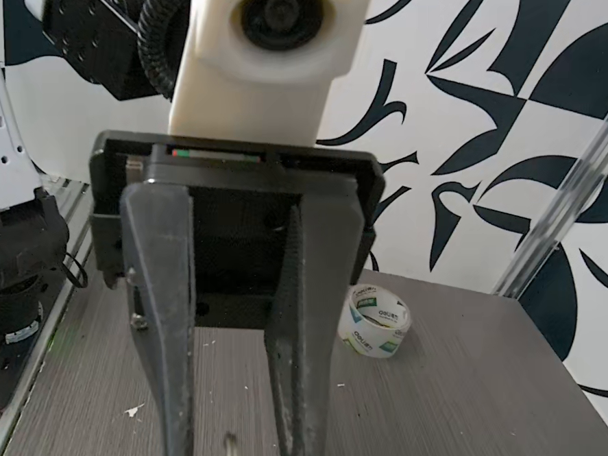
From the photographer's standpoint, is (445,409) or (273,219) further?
(445,409)

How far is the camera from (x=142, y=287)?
4.86 inches

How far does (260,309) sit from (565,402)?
64.7cm

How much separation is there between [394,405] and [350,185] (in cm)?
45.5

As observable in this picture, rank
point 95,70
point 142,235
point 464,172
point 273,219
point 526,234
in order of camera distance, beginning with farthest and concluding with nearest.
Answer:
point 526,234
point 464,172
point 95,70
point 273,219
point 142,235

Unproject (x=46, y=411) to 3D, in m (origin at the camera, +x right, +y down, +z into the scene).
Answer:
(-0.243, 0.162, 0.396)

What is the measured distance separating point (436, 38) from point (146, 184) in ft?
2.11

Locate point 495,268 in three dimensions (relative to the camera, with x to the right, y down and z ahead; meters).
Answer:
(0.342, 0.073, 0.914)

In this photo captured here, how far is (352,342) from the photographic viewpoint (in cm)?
61.0

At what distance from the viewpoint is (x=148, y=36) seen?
211 millimetres

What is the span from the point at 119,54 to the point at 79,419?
332 millimetres

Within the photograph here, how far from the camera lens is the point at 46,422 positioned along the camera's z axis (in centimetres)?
38.8

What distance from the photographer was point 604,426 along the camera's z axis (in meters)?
0.66

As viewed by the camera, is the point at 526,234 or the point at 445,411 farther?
the point at 526,234

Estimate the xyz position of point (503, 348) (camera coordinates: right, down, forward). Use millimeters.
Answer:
(288, 170, 734)

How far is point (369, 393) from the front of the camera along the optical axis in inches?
21.99

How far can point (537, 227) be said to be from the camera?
872 millimetres

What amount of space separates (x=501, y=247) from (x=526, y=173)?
0.451 feet

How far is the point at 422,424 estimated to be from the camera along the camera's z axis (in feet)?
1.81

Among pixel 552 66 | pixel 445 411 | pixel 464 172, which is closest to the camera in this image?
pixel 445 411

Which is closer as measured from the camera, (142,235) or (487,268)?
(142,235)

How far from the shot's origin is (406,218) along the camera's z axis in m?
0.84
